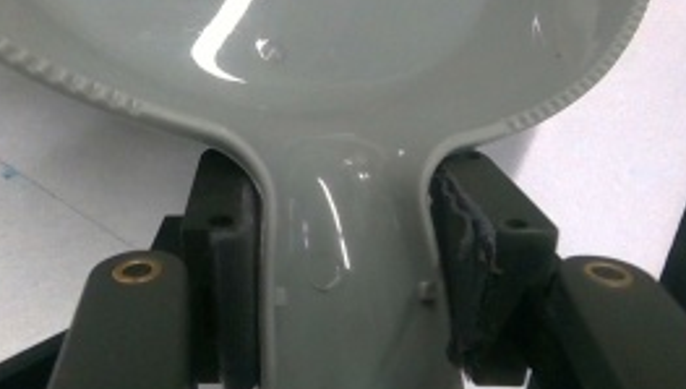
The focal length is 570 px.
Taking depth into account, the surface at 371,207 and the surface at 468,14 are 6.6 cm apart.
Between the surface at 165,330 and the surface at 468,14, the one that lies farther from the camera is the surface at 468,14.
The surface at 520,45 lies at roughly 12.9 cm from the camera.
